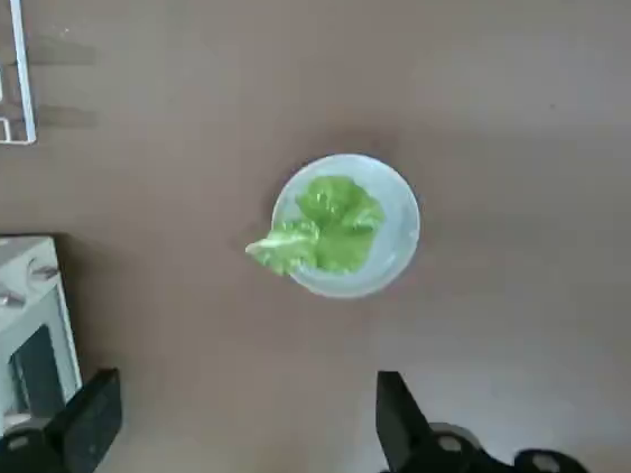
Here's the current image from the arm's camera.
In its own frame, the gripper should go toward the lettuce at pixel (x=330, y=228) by 7.2 centimetres right and 1.1 centimetres up.
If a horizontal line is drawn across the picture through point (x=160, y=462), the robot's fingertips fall above it.
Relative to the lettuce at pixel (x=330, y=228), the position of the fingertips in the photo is lower.
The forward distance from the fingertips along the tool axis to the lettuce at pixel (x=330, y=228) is 39.7 centimetres.
